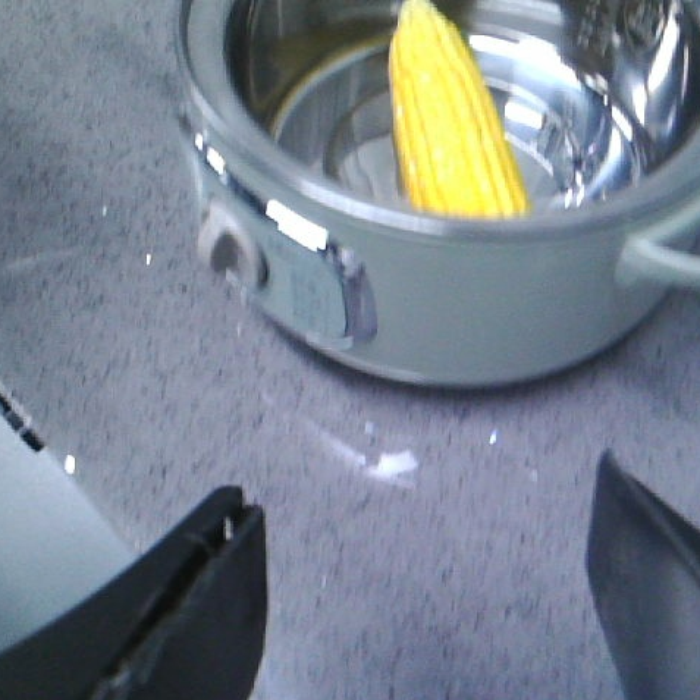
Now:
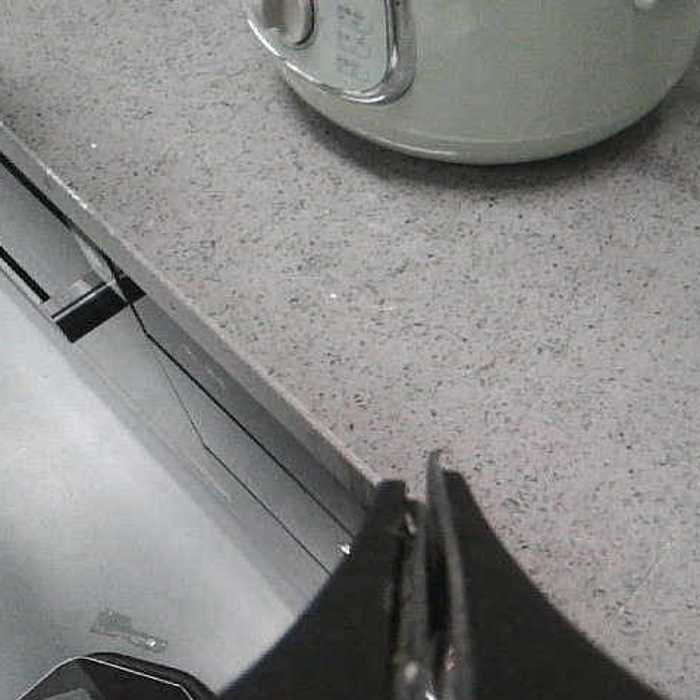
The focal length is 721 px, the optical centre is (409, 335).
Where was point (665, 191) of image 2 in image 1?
[647, 405]
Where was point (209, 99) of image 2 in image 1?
[167, 279]
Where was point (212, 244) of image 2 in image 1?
[162, 472]
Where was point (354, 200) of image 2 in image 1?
[317, 412]
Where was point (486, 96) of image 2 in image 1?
[454, 349]
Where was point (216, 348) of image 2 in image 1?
hidden
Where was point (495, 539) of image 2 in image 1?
on the gripper
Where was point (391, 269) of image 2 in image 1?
[351, 506]
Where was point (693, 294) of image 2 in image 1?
hidden
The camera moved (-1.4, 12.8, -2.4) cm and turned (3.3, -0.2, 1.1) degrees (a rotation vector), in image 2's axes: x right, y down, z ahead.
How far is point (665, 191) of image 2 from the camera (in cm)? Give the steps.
Same point in image 1: (647, 405)
Lens distortion: small
With the camera's turn undone = (647, 405) rotated by (-3.3, 0.2, -1.1) degrees = (653, 443)
Disparity in y = 443 − 191 = 252 px
Pixels from centre = 443 − 335 = 108 px
Depth = (focal length × move down − pixels from centre × move ahead) / disparity = (721 × 12.8 − 108 × (-2.4)) / 252 = (9228.8 − (-259.2)) / 252 = 9488 / 252 = 37.7 cm
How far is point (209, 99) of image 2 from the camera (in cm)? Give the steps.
Same point in image 1: (167, 279)
Lens distortion: small
With the camera's turn undone = (167, 279) rotated by (-3.3, 0.2, -1.1) degrees = (170, 325)
Disparity in y = 325 − 99 = 226 px
Pixels from centre = 325 − 335 = -10 px
Depth = (focal length × move down − pixels from centre × move ahead) / disparity = (721 × 12.8 − (-10) × (-2.4)) / 226 = (9228.8 − 24) / 226 = 9204.8 / 226 = 40.7 cm
